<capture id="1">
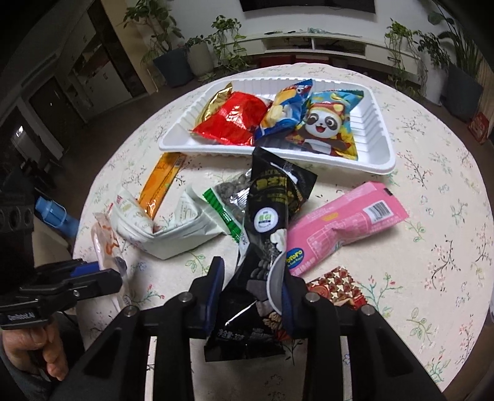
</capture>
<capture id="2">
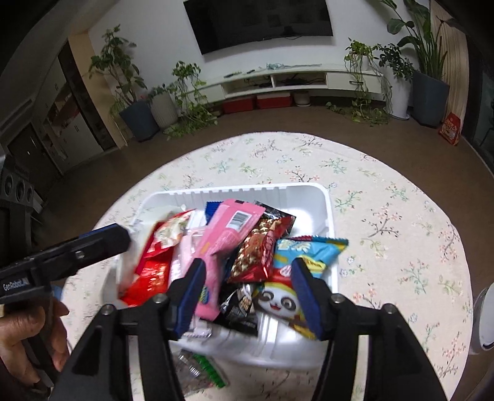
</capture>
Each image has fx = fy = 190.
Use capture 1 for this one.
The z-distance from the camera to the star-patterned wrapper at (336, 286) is 10.4 centimeters.
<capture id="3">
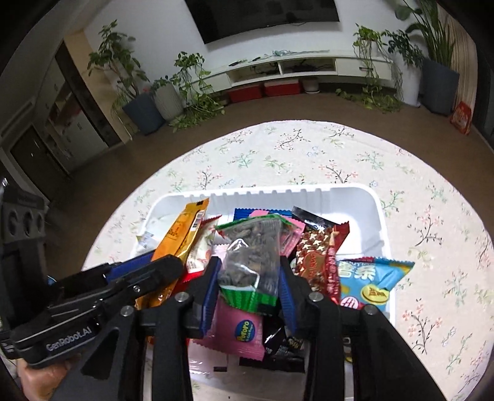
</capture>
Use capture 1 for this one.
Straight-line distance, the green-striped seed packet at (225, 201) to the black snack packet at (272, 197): 4.5 centimeters.
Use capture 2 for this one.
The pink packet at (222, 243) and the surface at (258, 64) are 197.3 centimeters apart.
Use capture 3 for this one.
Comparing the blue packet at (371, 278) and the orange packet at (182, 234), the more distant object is the orange packet.
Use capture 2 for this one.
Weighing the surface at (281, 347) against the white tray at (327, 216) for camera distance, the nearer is the surface at (281, 347).
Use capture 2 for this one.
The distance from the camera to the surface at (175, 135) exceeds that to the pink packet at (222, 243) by 157.5 centimeters.
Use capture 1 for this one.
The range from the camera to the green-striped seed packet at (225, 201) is 14.1 centimeters.
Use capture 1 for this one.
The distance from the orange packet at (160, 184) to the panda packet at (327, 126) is 18.4 centimeters.
